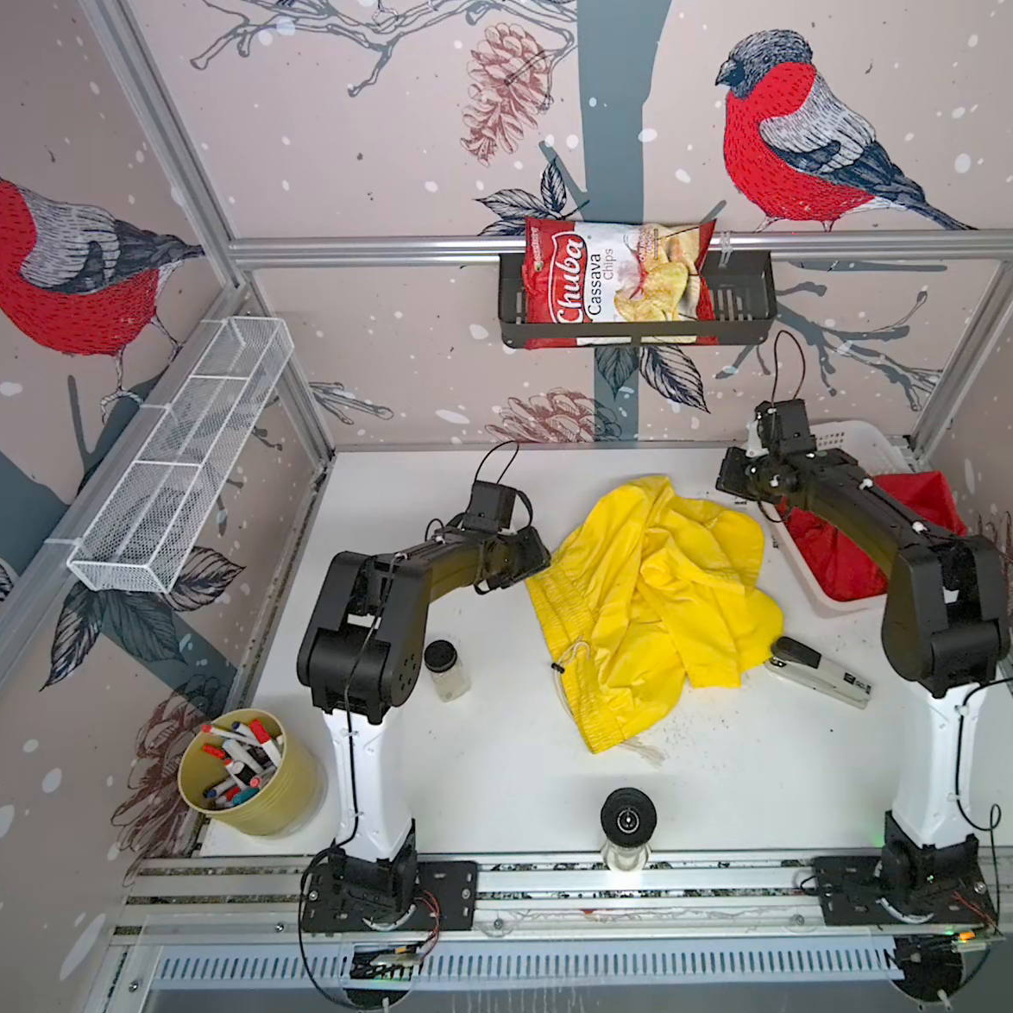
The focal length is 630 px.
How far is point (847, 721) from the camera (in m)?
0.894
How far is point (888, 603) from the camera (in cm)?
60.2
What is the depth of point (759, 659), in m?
0.931
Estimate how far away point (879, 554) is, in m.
0.635
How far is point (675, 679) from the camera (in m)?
0.908
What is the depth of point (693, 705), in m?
0.902
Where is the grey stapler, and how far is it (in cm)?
(787, 656), 90.4 cm
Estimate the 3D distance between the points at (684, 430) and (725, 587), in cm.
42.3
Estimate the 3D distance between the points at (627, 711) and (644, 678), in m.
0.059
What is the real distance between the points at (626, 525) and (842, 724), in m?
0.432
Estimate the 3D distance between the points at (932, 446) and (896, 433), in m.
0.072
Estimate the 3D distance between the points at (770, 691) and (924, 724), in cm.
32.9
